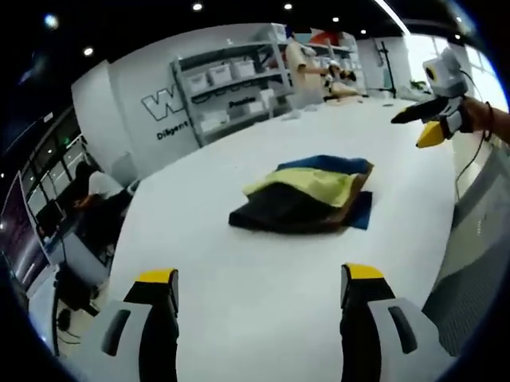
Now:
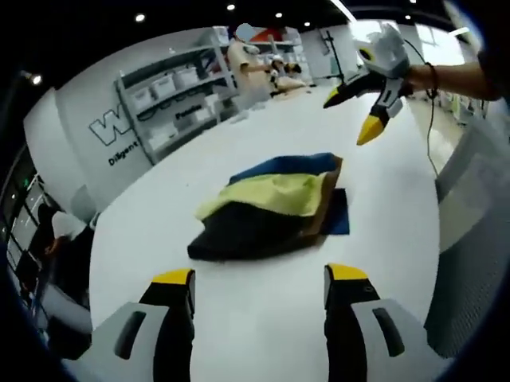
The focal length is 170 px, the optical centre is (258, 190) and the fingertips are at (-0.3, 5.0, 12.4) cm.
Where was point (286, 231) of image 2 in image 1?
[316, 215]
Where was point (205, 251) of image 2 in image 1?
[246, 219]
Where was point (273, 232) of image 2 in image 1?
[305, 214]
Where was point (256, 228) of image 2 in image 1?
[291, 208]
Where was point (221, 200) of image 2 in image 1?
[268, 180]
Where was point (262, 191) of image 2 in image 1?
[304, 178]
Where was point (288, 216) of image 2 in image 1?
[321, 202]
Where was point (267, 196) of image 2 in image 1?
[308, 182]
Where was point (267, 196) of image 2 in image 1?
[308, 183]
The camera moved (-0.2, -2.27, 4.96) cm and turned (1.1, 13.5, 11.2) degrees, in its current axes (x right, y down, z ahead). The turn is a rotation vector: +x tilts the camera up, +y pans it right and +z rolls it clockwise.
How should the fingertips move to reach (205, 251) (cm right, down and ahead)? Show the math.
In image 1: (246, 219)
Lens distortion: too large to triangulate
Depth by eye ≈ 24.3 cm
Right of the camera ≈ -8.2 cm
Down from the camera ≈ 9.5 cm
From the fingertips = (right, down, depth) - fingertips = (-8.2, 9.5, 24.3) - (-0.3, 5.0, 12.4) = (-7.9, 4.5, 11.9) cm
Between the fingers? no
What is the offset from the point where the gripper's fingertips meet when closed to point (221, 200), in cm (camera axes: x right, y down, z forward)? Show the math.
In image 1: (268, 180)
Lens distortion: small
Without the rotation = (268, 180) rotated by (-1.1, -13.5, -11.2) degrees = (226, 185)
Shift in y = 185 - 200 = -15 px
Pixels from centre = 185 - 190 = -5 px
Depth = (focal length × move down - pixels from centre × move ahead) / shift = (170 × (-2.27) - (-5) × 4.96) / (-15) = (-385.9 - (-24.8)) / (-15) = -361.1 / (-15) = 24.1 cm
Right of the camera ≈ -5.4 cm
Down from the camera ≈ 1.4 cm
From the fingertips = (right, down, depth) - fingertips = (-5.4, 1.4, 24.1) - (-0.3, 5.0, 12.4) = (-5.1, -3.6, 11.7) cm
Between the fingers? no
